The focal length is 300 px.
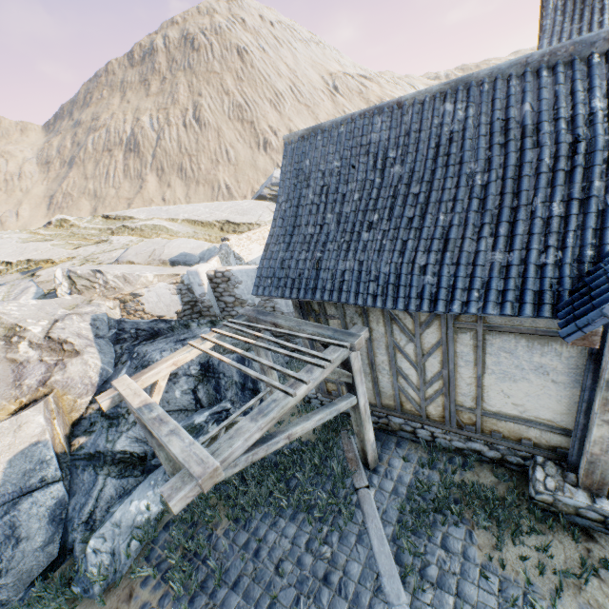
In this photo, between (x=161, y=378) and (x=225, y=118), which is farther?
(x=225, y=118)

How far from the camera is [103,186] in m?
56.1

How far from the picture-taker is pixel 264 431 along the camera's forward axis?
3.83 metres

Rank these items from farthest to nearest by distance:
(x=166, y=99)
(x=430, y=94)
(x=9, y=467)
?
(x=166, y=99) > (x=9, y=467) > (x=430, y=94)

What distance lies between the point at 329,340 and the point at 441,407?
2843 mm

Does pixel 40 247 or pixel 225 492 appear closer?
pixel 225 492

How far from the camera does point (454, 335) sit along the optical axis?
5.11 metres

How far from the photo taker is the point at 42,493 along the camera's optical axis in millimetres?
6328

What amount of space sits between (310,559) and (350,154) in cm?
733

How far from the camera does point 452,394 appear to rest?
562 centimetres

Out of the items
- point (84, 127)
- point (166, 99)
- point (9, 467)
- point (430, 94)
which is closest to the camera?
point (430, 94)

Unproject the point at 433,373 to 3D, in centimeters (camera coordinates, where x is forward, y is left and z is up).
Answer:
(568, -241, -129)

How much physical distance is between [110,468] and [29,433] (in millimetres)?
1864

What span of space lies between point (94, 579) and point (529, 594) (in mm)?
6700

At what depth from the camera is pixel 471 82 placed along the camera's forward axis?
5.04 metres

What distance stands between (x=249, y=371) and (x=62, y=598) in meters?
4.91

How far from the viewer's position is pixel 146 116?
204ft

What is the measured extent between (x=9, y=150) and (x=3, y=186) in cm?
1573

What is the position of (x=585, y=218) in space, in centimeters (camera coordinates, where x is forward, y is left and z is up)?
(392, -362, 111)

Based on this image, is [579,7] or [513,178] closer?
[513,178]

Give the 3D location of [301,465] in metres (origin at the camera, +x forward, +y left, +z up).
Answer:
(6.37, 0.07, -3.37)

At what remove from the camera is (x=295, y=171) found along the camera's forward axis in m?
6.94

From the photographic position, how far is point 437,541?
4.79 meters
